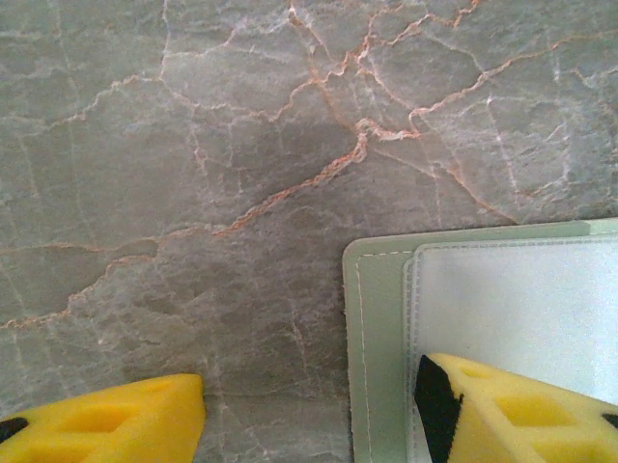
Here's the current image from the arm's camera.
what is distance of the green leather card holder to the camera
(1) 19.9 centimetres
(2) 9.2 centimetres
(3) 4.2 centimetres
(2)
